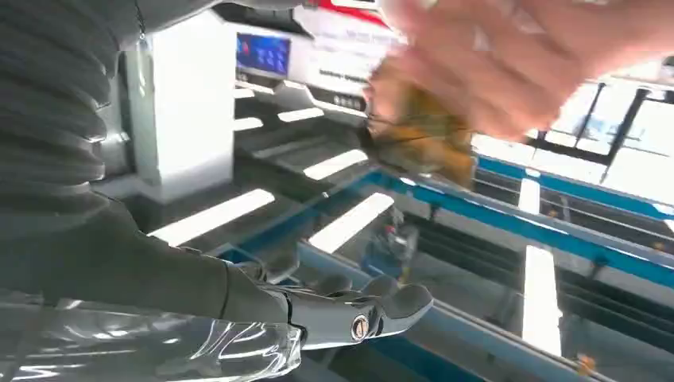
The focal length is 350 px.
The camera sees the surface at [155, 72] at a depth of 2.89 meters.
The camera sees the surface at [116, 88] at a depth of 3.23 meters.
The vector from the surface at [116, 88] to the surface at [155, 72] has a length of 0.65 meters.
